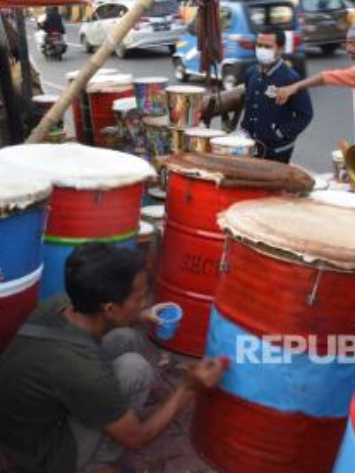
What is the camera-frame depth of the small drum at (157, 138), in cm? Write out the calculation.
Edge pixels: (155, 116), (161, 155)
Actual size parallel to the image plane ≈ 30.6 cm
Apparent size = √((161 − 155)² + (155 − 116)²) = 39 px
Focal length ≈ 630 px
Distance = focal length × actual size ÷ apparent size = 630 × 30.6 ÷ 39 = 494.3 cm
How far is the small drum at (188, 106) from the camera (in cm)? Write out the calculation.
Edge pixels: (183, 84), (184, 128)
Actual size parallel to the image plane ≈ 34.0 cm
Apparent size = √((184 − 183)² + (128 − 84)²) = 44 px
Distance = focal length × actual size ÷ apparent size = 630 × 34.0 ÷ 44 = 486.8 cm
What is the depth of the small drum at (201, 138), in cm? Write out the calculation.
Edge pixels: (183, 130), (225, 134)
Actual size parallel to the image plane ≈ 30.3 cm
Apparent size = √((225 − 183)² + (134 − 130)²) = 42 px
Distance = focal length × actual size ÷ apparent size = 630 × 30.3 ÷ 42 = 454.5 cm
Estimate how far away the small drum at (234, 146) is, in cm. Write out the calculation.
Edge pixels: (209, 143), (254, 146)
Actual size parallel to the image plane ≈ 29.7 cm
Apparent size = √((254 − 209)² + (146 − 143)²) = 45 px
Distance = focal length × actual size ÷ apparent size = 630 × 29.7 ÷ 45 = 415.8 cm
